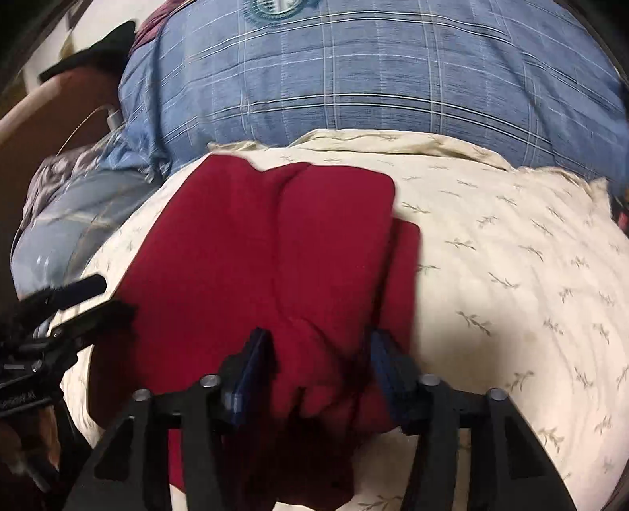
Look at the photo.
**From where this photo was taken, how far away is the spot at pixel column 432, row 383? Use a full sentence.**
The z-distance from the camera to the spot at pixel column 432, row 383 is 68 mm.

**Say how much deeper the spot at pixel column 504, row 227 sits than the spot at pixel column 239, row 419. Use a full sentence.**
The front-to-back separation from the spot at pixel column 239, row 419 back to the spot at pixel column 504, row 227 is 115 mm.

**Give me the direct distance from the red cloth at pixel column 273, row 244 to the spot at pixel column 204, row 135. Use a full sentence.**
The real-world distance between the red cloth at pixel column 273, row 244 and the spot at pixel column 204, row 135 is approximately 394 mm.

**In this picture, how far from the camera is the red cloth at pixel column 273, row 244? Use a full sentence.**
The z-distance from the camera to the red cloth at pixel column 273, row 244 is 152 mm.

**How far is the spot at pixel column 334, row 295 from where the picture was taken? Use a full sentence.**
Along the camera's viewing axis, the spot at pixel column 334, row 295 is 114 mm out.

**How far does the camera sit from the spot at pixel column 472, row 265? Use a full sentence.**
From the viewpoint of this photo, the spot at pixel column 472, row 265 is 156 mm away.

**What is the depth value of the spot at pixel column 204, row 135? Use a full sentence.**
The camera's distance to the spot at pixel column 204, row 135 comes out to 407 mm.

